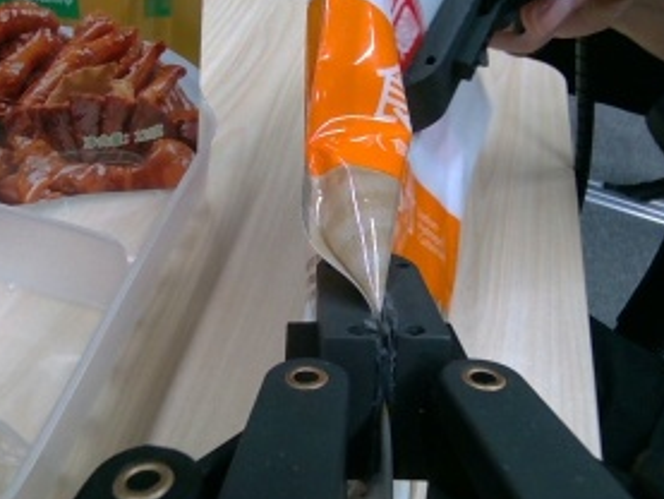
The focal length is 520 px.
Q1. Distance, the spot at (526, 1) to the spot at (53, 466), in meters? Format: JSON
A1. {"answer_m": 0.23}

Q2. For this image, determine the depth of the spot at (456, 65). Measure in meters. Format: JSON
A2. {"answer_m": 0.15}

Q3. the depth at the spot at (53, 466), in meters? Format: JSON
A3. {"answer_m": 0.19}

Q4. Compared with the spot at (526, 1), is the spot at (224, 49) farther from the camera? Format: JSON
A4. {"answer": true}

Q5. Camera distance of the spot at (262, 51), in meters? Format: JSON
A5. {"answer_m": 0.41}

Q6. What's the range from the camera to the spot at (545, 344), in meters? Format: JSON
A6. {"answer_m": 0.28}

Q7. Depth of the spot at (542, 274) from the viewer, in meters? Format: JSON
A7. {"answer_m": 0.31}

